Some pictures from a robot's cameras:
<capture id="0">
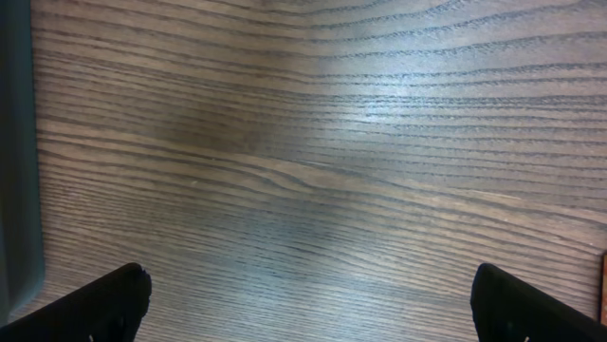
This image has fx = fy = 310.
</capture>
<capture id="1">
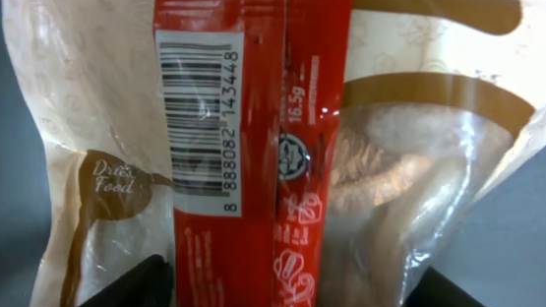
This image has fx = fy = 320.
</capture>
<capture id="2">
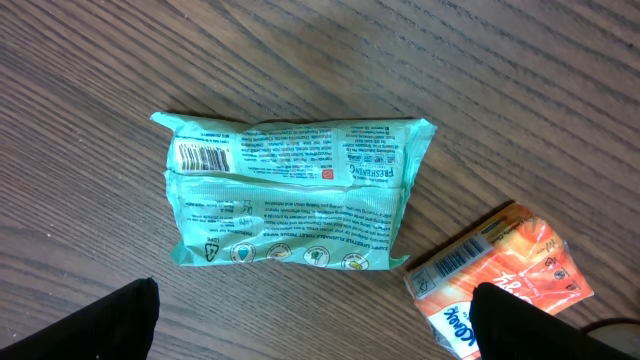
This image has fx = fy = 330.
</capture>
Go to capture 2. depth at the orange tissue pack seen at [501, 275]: 159 millimeters
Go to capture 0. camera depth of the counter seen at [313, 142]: 183 millimeters
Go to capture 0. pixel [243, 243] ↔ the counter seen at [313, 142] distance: 81 millimeters
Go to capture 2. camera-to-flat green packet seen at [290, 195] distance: 152 millimeters
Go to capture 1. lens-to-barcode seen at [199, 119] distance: 63 millimeters
